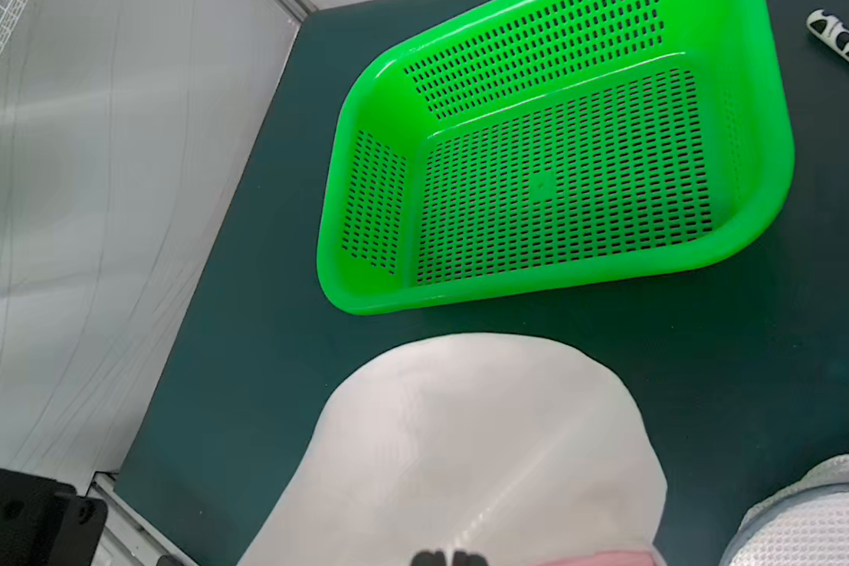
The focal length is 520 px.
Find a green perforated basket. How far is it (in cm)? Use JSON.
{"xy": [562, 142], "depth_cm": 50.1}
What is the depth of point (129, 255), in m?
0.713
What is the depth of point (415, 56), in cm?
51.7
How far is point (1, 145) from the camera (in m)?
0.590
